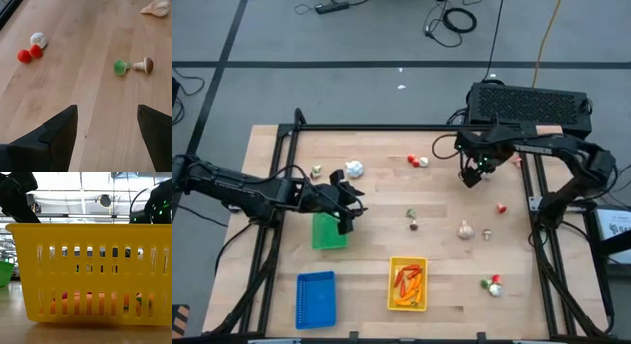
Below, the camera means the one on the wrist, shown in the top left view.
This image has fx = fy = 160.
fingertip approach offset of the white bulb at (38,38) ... 27 cm
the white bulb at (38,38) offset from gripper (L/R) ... left 14 cm
